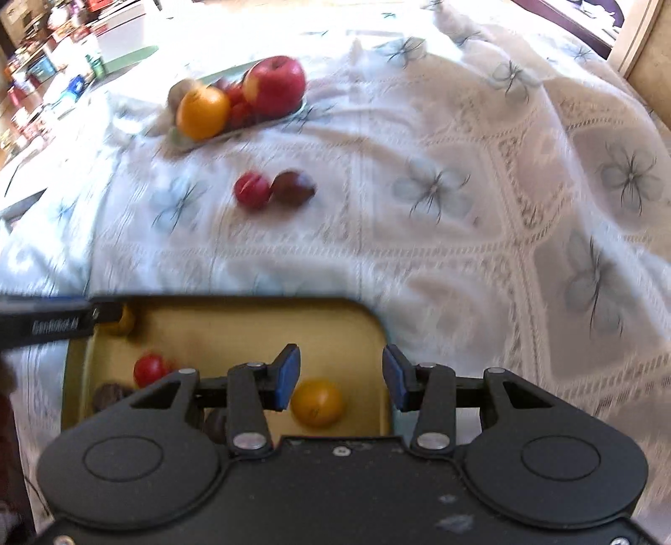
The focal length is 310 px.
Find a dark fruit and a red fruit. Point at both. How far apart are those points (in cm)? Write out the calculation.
Dark fruit: pixel (294, 187), depth ≈ 27.3 cm
Red fruit: pixel (250, 191), depth ≈ 27.1 cm
Gap in the image plane ≈ 4.0 cm
Depth gap = 27.3 - 27.1 = 0.2 cm
Distance = √(gap in the image plane² + depth gap²) = √(4.0² + 0.2²) = 4.0 cm
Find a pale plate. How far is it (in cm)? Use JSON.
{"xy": [185, 141], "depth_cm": 35.0}
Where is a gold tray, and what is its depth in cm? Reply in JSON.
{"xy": [252, 319], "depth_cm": 25.6}
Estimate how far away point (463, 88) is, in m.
0.301
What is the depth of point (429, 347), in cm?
22.8
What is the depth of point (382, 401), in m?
0.223
